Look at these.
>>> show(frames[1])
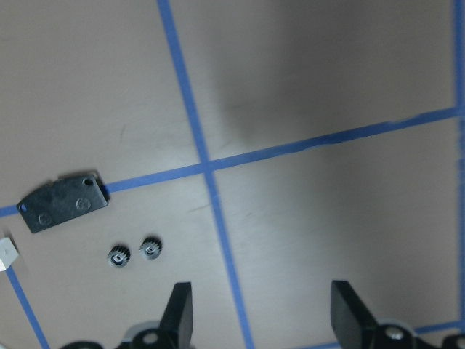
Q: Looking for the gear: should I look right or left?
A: left
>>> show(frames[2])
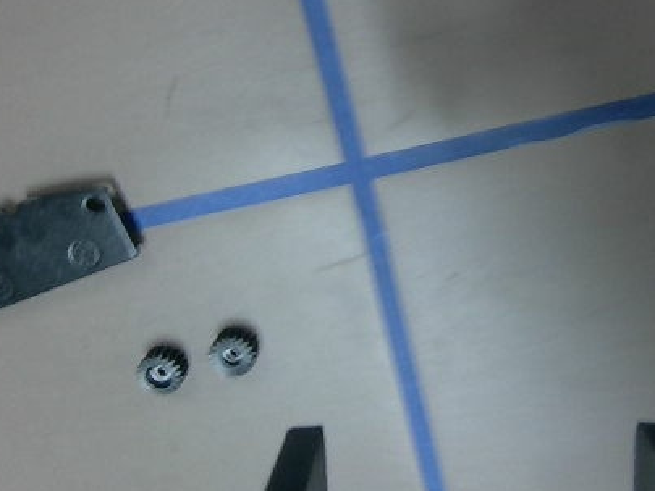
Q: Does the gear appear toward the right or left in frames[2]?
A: left
